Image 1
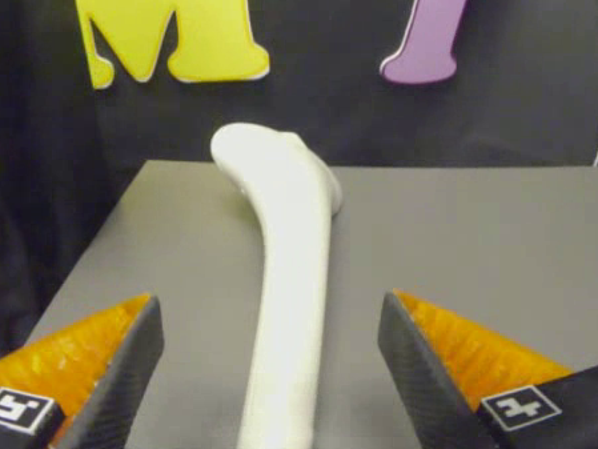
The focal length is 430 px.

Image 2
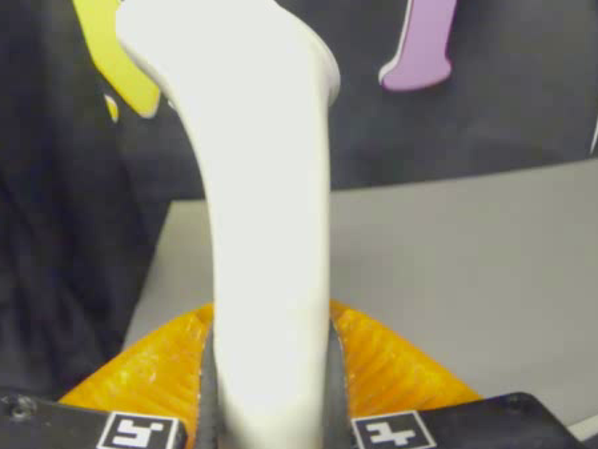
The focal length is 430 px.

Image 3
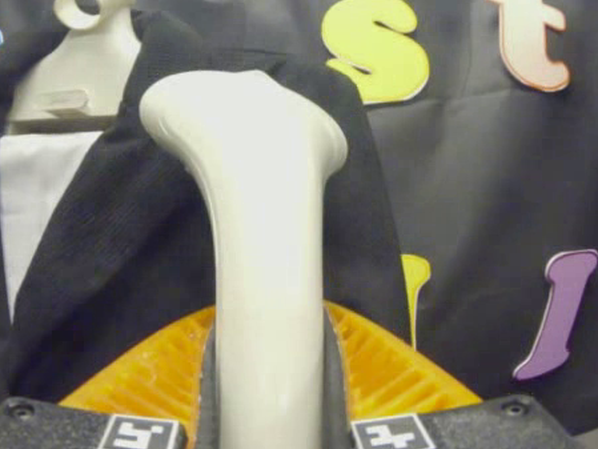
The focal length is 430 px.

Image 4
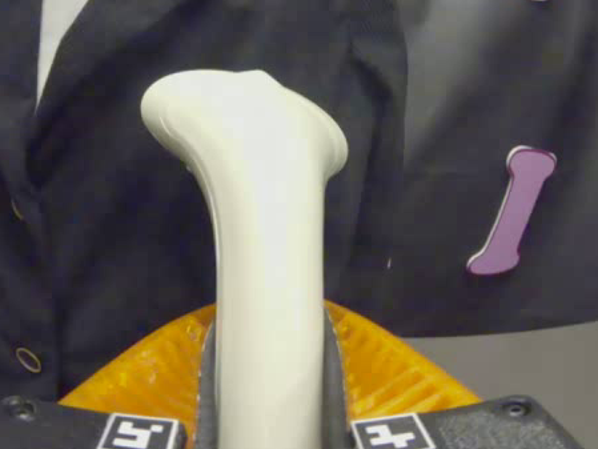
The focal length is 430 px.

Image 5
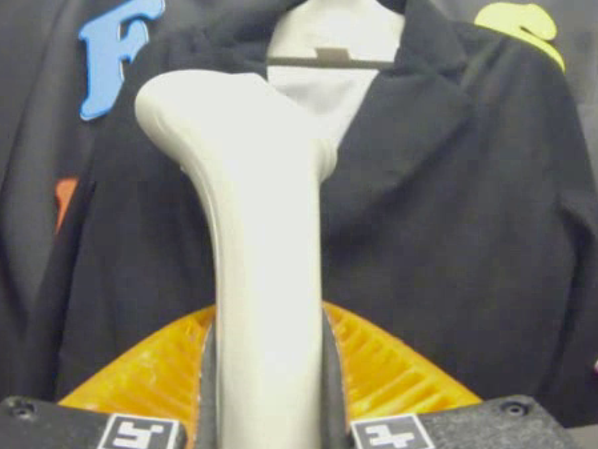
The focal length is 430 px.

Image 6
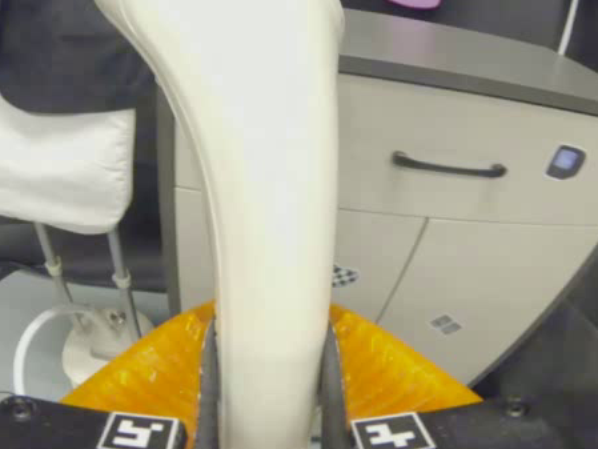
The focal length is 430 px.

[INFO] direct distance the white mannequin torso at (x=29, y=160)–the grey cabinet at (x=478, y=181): 50.2cm.
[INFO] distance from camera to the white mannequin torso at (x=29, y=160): 43.8cm.
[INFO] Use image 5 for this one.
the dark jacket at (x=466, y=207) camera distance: 27.0cm.
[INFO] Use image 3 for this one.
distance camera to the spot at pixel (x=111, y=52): 26.7cm.
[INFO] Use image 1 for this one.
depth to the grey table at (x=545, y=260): 27.7cm.
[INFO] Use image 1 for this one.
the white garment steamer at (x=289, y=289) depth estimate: 20.9cm.
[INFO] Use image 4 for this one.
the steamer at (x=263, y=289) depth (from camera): 11.9cm.
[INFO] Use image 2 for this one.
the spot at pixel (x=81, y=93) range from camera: 20.9cm.
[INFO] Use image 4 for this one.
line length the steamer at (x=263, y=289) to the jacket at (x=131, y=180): 14.4cm.
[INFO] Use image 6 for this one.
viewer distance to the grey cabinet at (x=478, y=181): 39.8cm.
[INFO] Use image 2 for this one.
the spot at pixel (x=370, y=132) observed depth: 73.1cm.
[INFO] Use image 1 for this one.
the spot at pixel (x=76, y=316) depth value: 23.5cm.
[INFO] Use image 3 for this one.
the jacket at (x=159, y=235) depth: 22.1cm.
